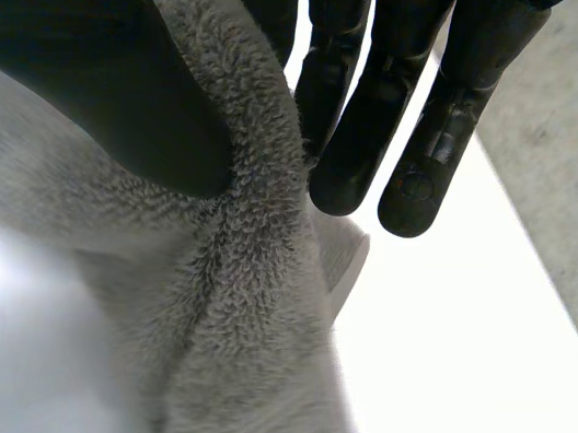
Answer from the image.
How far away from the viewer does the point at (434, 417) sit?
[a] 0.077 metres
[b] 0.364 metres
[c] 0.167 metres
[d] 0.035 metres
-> b
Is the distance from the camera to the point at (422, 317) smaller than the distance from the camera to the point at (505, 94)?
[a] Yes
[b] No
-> a
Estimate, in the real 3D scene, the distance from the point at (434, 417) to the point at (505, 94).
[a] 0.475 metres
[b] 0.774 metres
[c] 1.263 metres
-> a
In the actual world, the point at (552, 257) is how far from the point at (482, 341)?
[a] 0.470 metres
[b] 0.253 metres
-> b
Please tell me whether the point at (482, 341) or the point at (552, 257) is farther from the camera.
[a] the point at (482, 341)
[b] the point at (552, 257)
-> b
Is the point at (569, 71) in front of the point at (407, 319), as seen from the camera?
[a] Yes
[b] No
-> b
